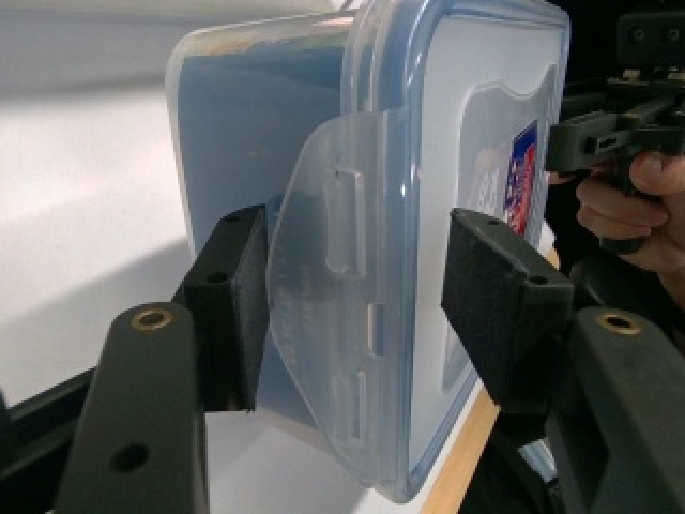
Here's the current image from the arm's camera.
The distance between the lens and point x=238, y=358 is 0.082 metres.
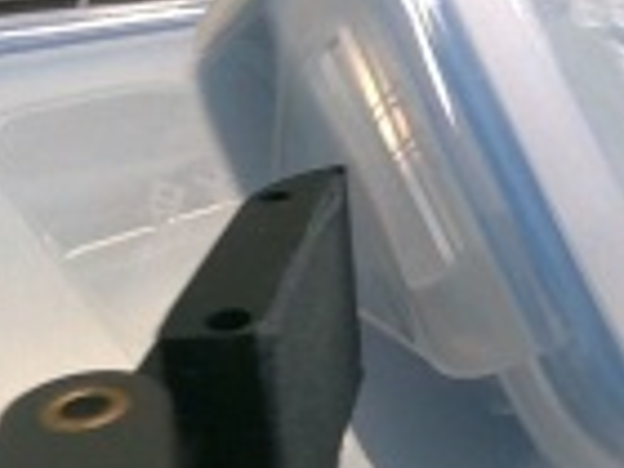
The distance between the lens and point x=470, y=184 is 0.117 metres.
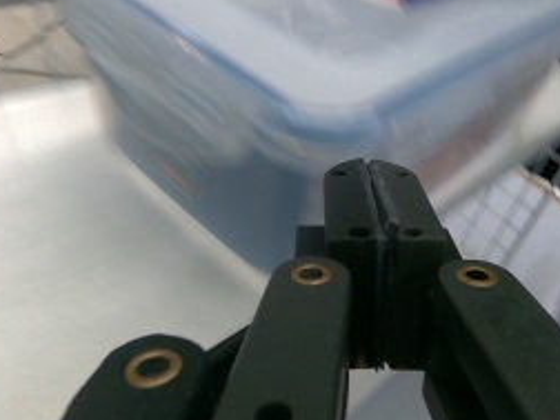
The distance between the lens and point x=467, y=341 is 0.062 metres.
